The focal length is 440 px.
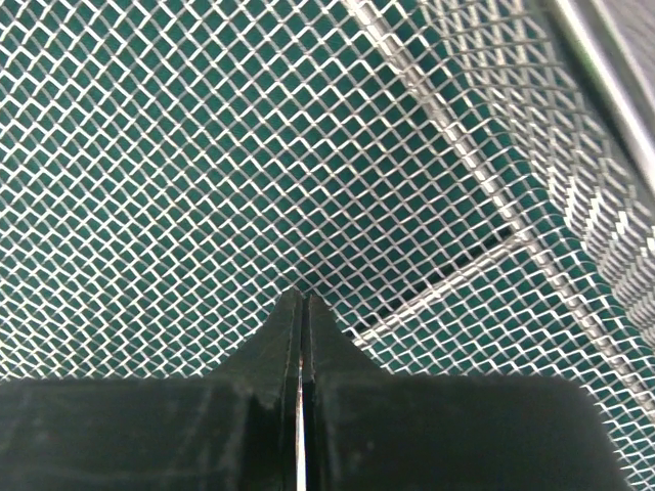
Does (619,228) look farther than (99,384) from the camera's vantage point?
Yes

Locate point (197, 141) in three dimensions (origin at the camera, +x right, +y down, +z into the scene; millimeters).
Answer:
(-40, -32, 133)

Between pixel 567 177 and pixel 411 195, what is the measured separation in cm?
4.3

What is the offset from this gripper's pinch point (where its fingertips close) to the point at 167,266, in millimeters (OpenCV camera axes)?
(-47, -13, 3)

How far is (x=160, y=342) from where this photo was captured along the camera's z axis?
0.164m

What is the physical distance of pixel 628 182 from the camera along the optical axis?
81 mm

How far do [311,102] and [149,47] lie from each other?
0.048m

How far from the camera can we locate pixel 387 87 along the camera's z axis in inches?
4.92

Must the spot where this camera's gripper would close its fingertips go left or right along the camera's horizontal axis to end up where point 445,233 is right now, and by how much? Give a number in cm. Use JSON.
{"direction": "right", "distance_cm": 4.6}

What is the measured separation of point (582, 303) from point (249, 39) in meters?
0.134

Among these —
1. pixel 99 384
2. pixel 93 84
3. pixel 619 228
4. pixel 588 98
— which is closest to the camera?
pixel 99 384

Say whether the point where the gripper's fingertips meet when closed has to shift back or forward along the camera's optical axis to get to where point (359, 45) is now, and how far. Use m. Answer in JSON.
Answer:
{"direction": "back", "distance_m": 0.028}

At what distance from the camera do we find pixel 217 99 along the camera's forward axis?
5.06 inches

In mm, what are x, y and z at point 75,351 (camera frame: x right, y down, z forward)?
(-99, 41, 168)

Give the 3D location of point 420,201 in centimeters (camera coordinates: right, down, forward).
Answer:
(2.8, -1.4, 13.8)

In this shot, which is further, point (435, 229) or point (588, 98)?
point (435, 229)

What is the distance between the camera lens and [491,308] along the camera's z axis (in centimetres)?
15.2

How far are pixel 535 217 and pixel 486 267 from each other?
2.1 centimetres

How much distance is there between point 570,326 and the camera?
153 mm

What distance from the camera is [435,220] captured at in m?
0.140

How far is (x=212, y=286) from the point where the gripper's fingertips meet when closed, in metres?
0.033

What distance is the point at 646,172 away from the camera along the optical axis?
2.65 inches

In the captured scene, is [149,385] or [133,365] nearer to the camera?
[149,385]

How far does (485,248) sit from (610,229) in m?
0.040

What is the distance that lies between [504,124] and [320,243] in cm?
6.4

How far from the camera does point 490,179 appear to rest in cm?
13.4

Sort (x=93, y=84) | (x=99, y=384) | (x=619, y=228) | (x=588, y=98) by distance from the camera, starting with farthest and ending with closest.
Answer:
1. (x=93, y=84)
2. (x=619, y=228)
3. (x=588, y=98)
4. (x=99, y=384)
